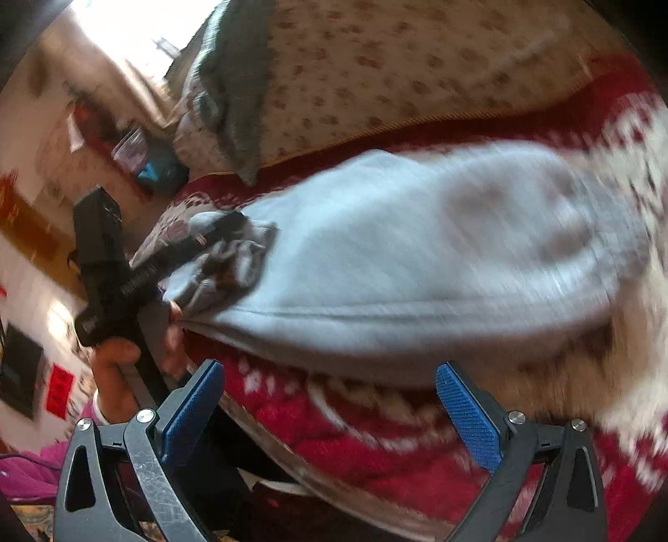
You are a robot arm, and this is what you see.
Prompt: How far would I have to move to get from the blanket at [375, 450] to the spot at [442, 154] in a straight line? A rough figure will do.
Response: 34 centimetres

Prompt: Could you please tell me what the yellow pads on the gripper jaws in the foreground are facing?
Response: The pads are blue, not yellow; they face each other.

Prompt: How much distance separates the camera from the spot at [239, 213]? A rough figure will do.
Response: 18 centimetres

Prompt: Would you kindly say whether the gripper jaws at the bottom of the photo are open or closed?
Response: They are open.

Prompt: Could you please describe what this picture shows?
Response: A hand holds a black gripper device at one end of a piece of light grey fabric lying on a patterned cover, with another gripper's jaws in the foreground and a room in the background.

Prompt: What's the range from the camera to the blanket at [375, 450]? A rough figure will do.
Response: 14 centimetres

